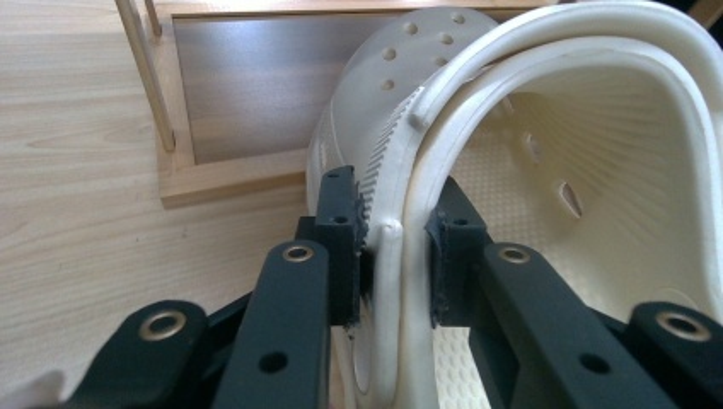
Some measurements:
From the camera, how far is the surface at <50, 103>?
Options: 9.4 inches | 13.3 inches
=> 9.4 inches
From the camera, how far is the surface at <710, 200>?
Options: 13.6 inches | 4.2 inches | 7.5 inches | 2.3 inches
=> 4.2 inches
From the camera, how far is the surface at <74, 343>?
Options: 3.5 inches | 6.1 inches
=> 6.1 inches
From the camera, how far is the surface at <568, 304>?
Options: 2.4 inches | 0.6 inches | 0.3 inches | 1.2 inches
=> 2.4 inches
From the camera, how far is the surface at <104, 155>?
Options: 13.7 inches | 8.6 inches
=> 8.6 inches
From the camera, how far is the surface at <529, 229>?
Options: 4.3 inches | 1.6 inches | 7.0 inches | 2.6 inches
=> 7.0 inches
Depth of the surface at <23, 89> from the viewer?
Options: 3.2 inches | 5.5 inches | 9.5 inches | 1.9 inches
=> 9.5 inches
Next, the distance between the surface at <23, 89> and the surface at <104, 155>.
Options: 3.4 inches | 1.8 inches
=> 3.4 inches
